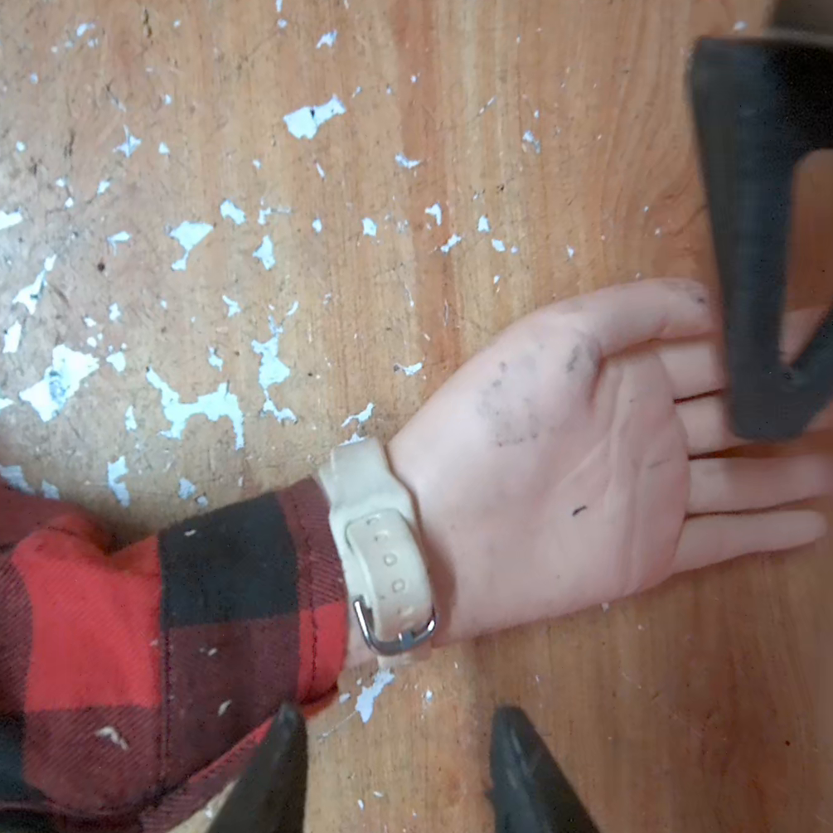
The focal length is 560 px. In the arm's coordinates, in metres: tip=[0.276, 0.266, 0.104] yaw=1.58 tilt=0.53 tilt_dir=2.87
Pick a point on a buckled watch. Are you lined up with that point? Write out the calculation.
Buckled watch: at (385, 543)
Spot straight below the gripper: (375, 655)
Error right in the picture: about 0.002 m
Error up in the picture: about 0.026 m
Picture right, in the arm's axes = (cos(yaw), sin(yaw)) = (cos(1.58), sin(1.58)) = (-0.009, 1.000)
Picture up, in the arm's axes = (-sin(yaw), cos(yaw)) = (-1.000, -0.009)
Move = error right * picture right + error up * picture up = 0.002 * (-0.009, 1.000) + 0.026 * (-1.000, -0.009) = (-0.026, 0.002) m
Target = tip + move = (0.276, 0.266) + (-0.026, 0.002) = (0.250, 0.268) m
Length of the move = sqrt((-0.026)^2 + 0.002^2) = 0.026 m
Lined up (within 0.02 m)? 0.026 >= 0.02, so no
